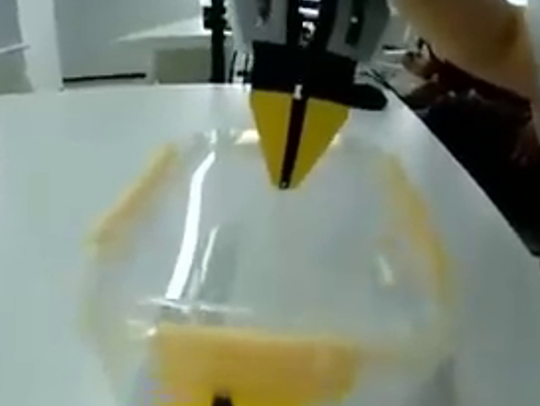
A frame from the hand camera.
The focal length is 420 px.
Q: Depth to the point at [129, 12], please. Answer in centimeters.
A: 417.2
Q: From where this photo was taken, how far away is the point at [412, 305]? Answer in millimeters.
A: 244
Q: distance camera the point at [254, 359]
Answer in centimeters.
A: 11.7
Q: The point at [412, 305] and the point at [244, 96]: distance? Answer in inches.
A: 21.7
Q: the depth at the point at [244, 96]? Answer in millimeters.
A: 717
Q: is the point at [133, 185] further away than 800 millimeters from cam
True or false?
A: False.
